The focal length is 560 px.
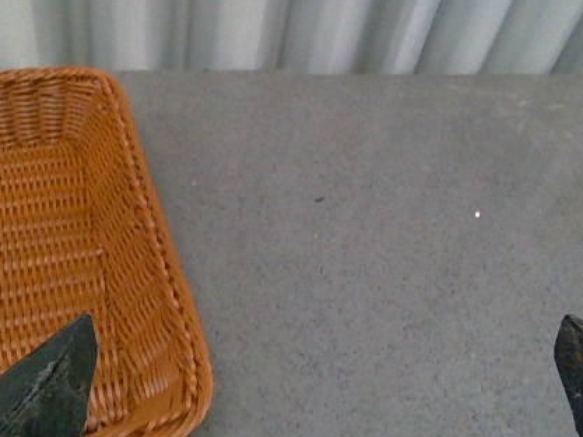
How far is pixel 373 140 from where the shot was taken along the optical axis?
61.6 centimetres

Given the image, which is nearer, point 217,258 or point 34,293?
point 34,293

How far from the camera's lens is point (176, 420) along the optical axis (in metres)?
0.282

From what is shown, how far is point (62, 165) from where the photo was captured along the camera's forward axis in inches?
18.22

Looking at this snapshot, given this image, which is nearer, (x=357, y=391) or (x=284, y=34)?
(x=357, y=391)

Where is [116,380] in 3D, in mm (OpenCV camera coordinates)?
(-106, 98, 334)

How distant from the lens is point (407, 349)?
41.0 centimetres

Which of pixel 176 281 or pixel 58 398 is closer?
pixel 58 398

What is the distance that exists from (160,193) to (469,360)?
283mm

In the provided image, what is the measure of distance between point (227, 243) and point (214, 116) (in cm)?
19.1

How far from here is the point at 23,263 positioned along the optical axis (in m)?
0.382

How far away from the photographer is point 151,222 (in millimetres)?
354

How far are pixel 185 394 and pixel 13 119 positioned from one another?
1.016 feet

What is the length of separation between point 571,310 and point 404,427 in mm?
204

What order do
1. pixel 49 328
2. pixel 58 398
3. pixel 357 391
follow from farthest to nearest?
pixel 357 391, pixel 49 328, pixel 58 398

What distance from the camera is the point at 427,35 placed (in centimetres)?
74.0

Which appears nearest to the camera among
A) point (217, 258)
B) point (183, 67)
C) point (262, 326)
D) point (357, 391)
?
point (357, 391)

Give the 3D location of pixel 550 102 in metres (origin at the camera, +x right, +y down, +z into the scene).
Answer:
(0.355, -0.160, 0.773)

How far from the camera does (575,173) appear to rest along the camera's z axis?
64.0 centimetres

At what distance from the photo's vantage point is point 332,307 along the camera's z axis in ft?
1.396

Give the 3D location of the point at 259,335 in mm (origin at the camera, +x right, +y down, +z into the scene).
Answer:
(-23, 82, 393)

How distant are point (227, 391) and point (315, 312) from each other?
0.312 ft

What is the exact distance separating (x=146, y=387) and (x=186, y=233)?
0.155 meters
